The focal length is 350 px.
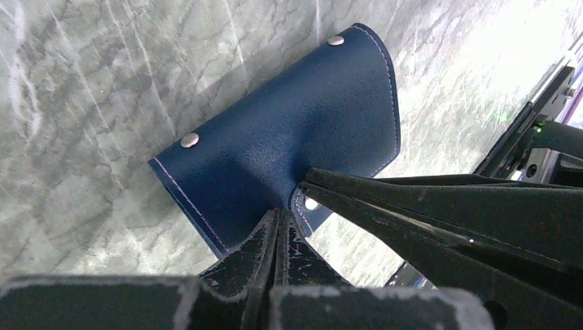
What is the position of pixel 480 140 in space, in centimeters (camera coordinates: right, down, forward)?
(18.3, -2.3, 33.9)

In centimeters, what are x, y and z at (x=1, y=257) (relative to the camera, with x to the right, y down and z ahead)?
(-9.1, 2.9, 11.0)

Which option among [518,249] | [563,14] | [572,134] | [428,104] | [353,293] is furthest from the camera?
[572,134]

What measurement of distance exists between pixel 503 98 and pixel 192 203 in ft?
1.058

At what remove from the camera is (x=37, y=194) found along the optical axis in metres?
0.109

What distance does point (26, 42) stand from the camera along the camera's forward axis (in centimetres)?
9.3

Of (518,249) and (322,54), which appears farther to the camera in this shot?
(322,54)

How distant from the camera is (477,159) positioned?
35.6 cm

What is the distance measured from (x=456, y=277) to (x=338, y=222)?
0.432ft

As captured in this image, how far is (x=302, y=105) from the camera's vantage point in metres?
0.142

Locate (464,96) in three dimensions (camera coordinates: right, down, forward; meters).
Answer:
(0.135, -0.053, 0.275)

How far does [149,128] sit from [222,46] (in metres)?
0.040

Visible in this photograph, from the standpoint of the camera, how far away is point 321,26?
155 mm

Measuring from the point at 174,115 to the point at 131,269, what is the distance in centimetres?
6.6

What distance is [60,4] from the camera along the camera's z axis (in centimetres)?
9.5

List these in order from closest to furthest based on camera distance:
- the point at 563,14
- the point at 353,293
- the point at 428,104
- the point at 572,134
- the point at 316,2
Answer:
the point at 353,293 → the point at 316,2 → the point at 428,104 → the point at 563,14 → the point at 572,134

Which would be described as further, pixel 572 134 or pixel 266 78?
pixel 572 134

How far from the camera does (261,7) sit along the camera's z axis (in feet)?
0.436

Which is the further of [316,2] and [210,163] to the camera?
[316,2]

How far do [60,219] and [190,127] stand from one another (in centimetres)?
5.3

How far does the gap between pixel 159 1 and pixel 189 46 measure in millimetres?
17

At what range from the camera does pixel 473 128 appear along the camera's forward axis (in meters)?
0.314

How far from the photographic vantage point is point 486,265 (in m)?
0.095
